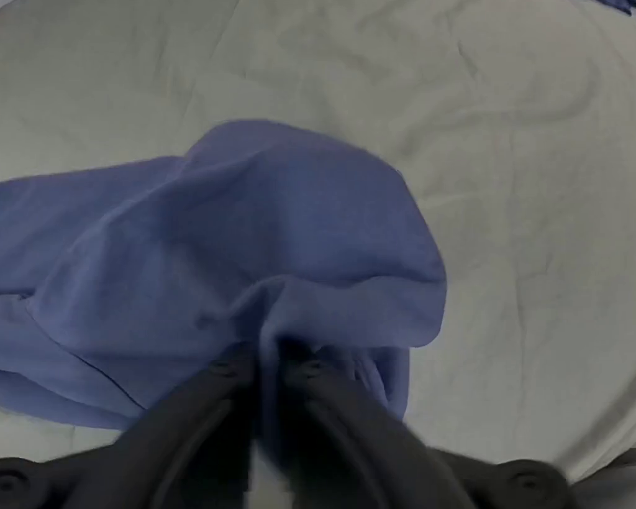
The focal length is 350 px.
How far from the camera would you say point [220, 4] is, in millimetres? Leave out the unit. 321
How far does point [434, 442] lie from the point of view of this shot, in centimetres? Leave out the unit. 15.1
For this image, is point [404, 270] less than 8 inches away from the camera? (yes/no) Yes.
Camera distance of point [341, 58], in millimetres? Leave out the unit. 258
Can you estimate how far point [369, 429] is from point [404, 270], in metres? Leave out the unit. 0.096
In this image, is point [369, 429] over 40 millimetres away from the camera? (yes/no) Yes.
